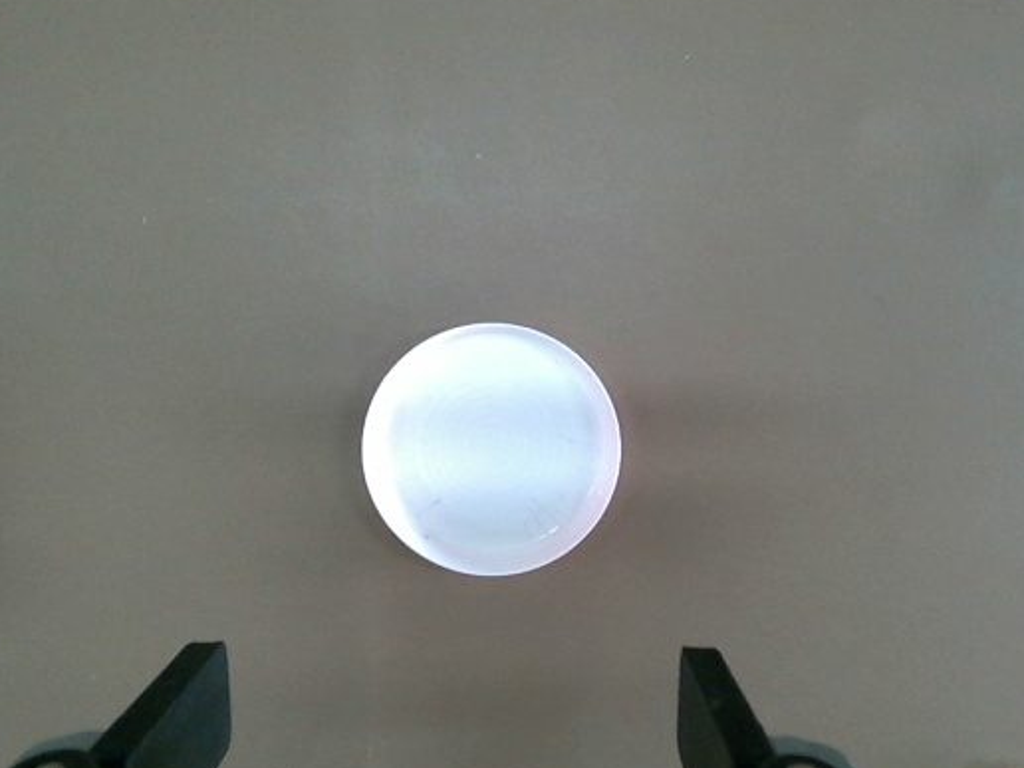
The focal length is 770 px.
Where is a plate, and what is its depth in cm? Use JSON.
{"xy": [493, 443], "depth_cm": 55.8}
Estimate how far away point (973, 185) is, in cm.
54.7
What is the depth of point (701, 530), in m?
0.575
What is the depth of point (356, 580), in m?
0.575
